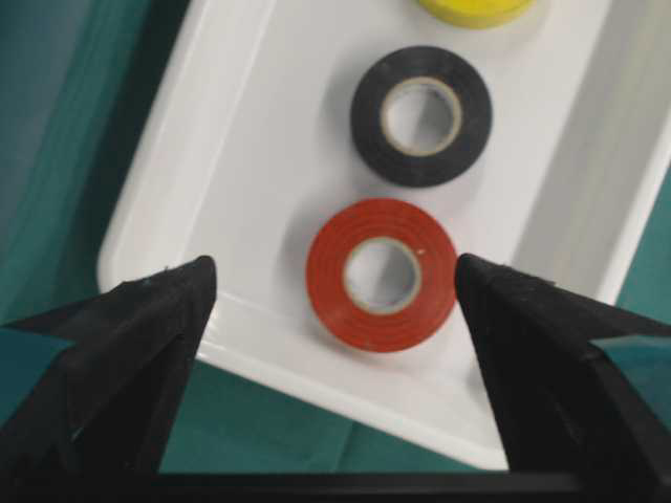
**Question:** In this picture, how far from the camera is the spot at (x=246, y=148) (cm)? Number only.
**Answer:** 33.7

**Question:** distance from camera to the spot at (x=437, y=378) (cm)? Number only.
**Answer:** 33.5

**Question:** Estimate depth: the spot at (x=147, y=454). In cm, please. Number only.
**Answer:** 12.6

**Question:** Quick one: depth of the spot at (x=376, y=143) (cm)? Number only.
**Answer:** 31.3

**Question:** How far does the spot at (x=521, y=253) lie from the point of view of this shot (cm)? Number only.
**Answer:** 33.1

